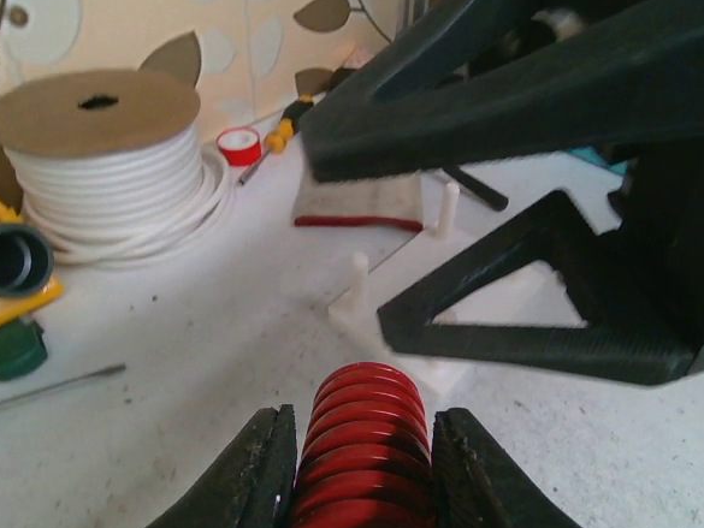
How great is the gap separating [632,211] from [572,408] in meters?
0.261

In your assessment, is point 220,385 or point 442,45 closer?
point 442,45

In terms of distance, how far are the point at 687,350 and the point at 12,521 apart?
369 mm

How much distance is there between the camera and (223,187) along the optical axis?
0.489 m

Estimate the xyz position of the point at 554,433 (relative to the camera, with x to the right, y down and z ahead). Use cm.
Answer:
(14.4, 12.0, 32.5)

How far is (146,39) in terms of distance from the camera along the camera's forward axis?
20.13 inches

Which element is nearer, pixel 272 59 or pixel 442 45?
pixel 442 45

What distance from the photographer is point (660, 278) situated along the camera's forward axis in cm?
11.2

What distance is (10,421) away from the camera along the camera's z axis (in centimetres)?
33.7

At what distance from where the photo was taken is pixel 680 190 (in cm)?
10.4

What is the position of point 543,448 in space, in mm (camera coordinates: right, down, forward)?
(133, 128, 318)

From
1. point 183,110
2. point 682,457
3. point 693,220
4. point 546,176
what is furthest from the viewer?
point 546,176

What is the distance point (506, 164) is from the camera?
562 millimetres

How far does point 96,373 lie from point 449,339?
33.1 cm

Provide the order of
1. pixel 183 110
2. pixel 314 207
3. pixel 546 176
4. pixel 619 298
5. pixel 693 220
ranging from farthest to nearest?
1. pixel 546 176
2. pixel 314 207
3. pixel 183 110
4. pixel 619 298
5. pixel 693 220

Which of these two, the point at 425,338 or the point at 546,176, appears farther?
the point at 546,176

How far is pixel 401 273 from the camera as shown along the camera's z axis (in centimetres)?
42.2

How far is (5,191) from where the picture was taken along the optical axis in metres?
0.470

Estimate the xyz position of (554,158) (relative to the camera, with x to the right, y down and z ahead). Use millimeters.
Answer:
(250, -131, 573)

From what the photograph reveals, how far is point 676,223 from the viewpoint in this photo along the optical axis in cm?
10.7

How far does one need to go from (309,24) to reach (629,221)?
63.2 centimetres

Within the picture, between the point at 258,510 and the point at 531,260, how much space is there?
109mm

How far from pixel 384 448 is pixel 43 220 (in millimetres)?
450
